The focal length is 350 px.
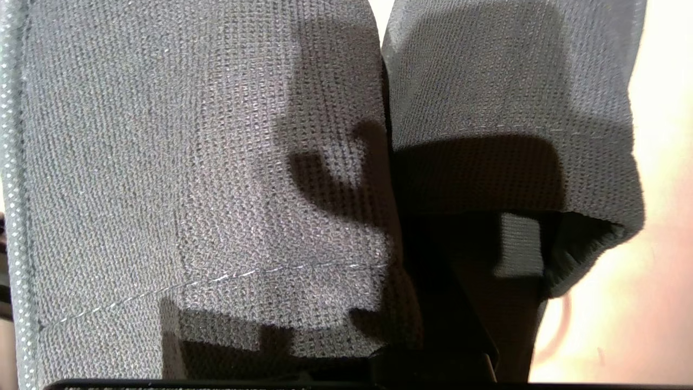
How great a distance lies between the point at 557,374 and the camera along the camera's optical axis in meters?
0.464

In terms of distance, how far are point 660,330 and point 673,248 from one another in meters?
0.110

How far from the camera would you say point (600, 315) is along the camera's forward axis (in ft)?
1.426

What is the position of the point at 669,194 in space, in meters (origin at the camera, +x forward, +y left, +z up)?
(0.383, -0.354, 0.001)

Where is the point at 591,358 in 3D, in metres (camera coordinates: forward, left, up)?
(0.453, -0.316, -0.212)

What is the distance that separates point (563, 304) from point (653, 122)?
0.760 ft

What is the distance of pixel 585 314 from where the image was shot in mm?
438

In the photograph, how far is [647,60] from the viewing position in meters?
0.352

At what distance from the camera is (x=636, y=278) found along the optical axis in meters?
0.414

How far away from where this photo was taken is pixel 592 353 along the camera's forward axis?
1.480 feet

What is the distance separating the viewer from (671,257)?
402mm

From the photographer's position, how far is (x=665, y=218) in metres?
0.391

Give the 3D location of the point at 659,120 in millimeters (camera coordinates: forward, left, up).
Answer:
(365, -326, 79)

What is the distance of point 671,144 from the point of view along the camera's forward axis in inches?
14.54

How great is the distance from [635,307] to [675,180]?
16.0cm
